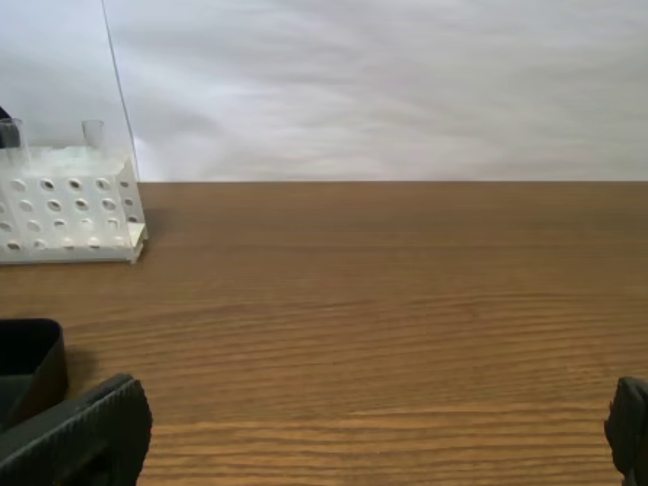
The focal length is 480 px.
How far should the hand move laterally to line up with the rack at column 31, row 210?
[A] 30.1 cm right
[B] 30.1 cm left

[B] 30.1 cm left

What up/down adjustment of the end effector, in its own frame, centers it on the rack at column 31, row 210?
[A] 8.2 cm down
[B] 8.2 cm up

[A] 8.2 cm down

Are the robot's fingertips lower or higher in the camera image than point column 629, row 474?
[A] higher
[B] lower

[A] higher

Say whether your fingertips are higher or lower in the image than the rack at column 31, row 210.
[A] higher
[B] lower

[B] lower

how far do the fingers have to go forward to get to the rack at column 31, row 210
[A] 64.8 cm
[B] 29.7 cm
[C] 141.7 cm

[B] 29.7 cm

